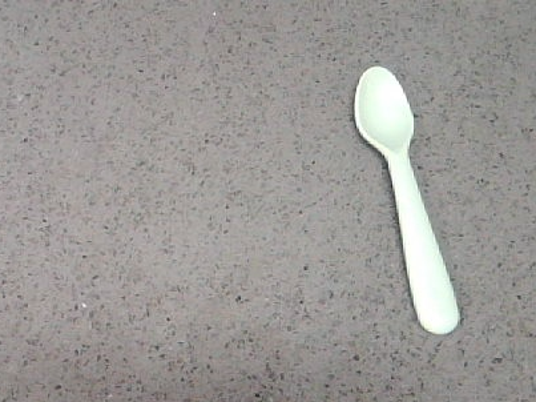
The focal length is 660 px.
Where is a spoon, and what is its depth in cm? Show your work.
Position in the image: (383, 112)
Opposite edges: (368, 68), (451, 331)
Size in the image = √((451 − 368)² + (331 − 68)²) = 276 px
Real size ≈ 15.7 cm
Depth = focal length × real size ÷ size in the image = 660 × 15.7 ÷ 276 = 37.5 cm
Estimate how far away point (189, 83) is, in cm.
39.0
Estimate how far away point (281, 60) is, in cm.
39.7
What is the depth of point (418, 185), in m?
0.37
